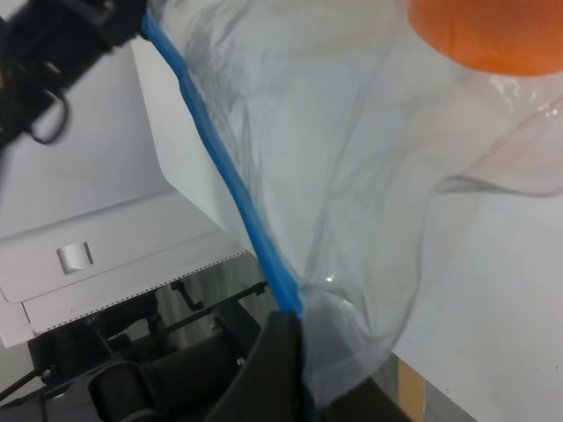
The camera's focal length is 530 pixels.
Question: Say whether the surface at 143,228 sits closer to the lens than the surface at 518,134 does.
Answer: No

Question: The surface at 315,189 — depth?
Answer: About 0.420 meters

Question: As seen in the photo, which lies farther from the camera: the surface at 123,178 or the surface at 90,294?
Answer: The surface at 90,294

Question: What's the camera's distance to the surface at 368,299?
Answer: About 0.392 meters

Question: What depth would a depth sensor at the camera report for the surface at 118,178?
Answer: About 0.880 meters

